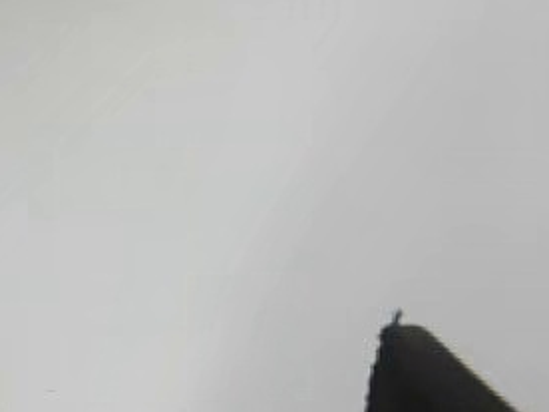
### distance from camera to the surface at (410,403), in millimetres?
It's roughly 104 mm from the lens.

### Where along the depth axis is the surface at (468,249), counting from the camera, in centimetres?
I'd estimate 42 cm.

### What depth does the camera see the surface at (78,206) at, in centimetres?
Looks like 42 cm.

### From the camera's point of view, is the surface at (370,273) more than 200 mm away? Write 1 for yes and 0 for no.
1

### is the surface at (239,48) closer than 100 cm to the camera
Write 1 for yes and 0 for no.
1

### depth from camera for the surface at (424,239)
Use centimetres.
Roughly 42 cm.

